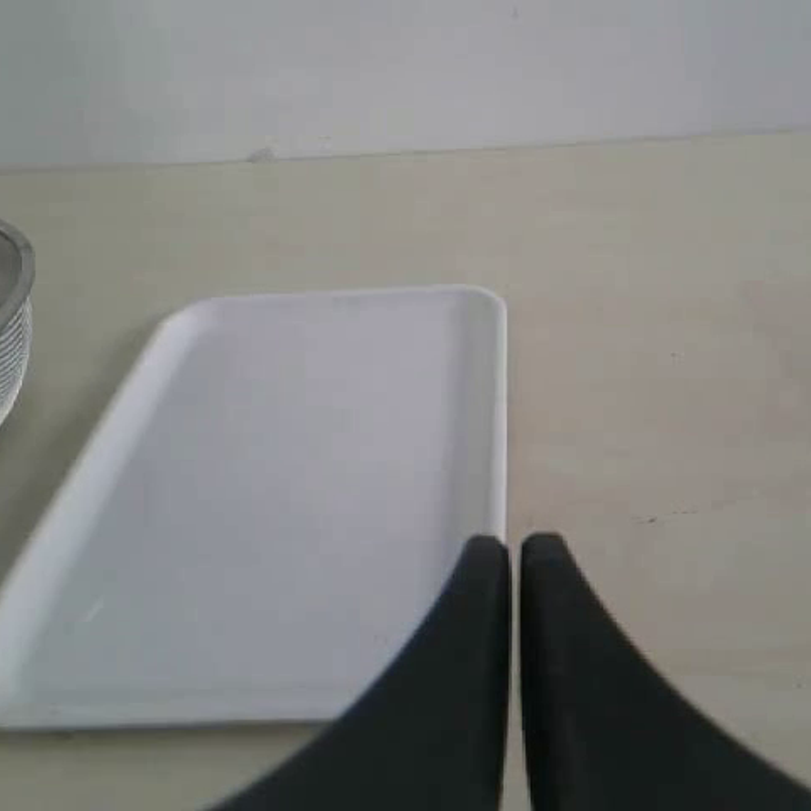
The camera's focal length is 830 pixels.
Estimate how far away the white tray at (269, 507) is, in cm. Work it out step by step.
Actual size ≈ 20.8 cm
Edge pixels: (46, 514), (504, 499)
Apparent size = sqrt((504 - 46)^2 + (514 - 499)^2) = 458 px
Depth = focal length * actual size / apparent size = 830 * 20.8 / 458 = 37.7 cm
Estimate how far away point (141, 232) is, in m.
0.622
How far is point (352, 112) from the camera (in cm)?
69.4
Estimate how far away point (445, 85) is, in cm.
68.0
